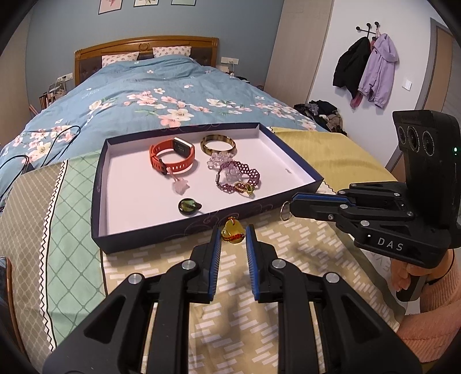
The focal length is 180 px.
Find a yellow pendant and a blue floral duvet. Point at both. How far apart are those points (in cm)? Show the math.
Yellow pendant: pixel (232, 233), depth ≈ 12.5 cm
Blue floral duvet: pixel (167, 91), depth ≈ 77.3 cm
Gap in the image plane ≈ 61.4 cm
Depth gap = 77.3 - 12.5 = 64.8 cm
Straight-line distance = √(gap in the image plane² + depth gap²) = √(61.4² + 64.8²) = 89.3 cm
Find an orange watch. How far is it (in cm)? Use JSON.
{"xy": [186, 150], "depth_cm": 25.7}
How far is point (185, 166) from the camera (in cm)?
24.1
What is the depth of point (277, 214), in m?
0.22
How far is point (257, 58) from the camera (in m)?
2.08
